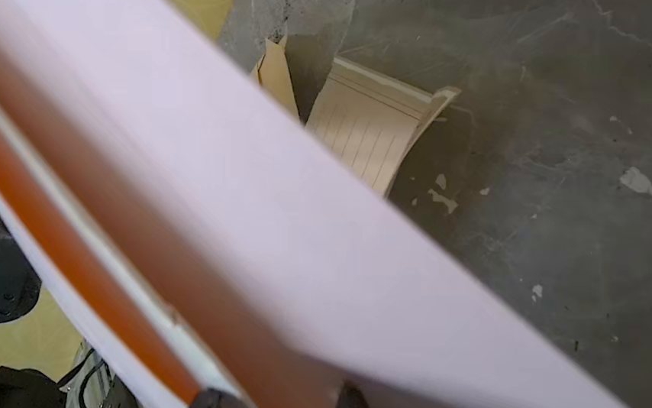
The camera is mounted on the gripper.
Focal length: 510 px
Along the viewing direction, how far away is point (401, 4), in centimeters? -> About 37.9cm.
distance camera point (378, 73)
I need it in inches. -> I'd say 15.0in.
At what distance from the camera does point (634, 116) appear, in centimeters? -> Somewhere near 23.2cm.
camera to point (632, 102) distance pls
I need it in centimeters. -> Maybe 23.4cm.
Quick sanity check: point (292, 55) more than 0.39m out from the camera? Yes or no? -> yes
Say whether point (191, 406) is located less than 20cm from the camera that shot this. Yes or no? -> yes
